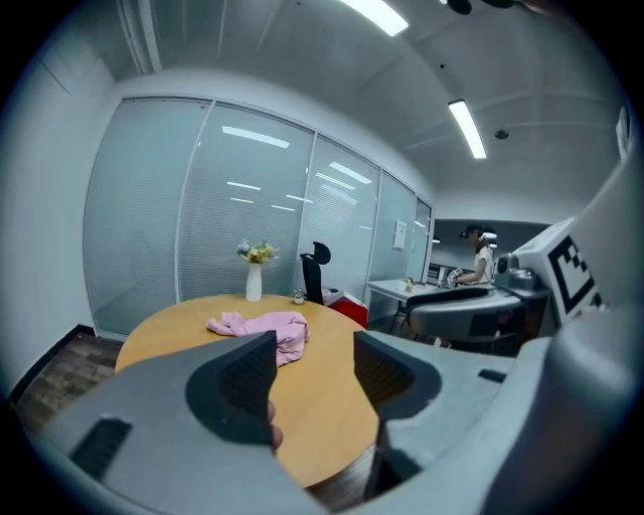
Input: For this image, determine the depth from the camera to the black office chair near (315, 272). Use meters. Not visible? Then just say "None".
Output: 1.09 m
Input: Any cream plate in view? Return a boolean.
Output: False
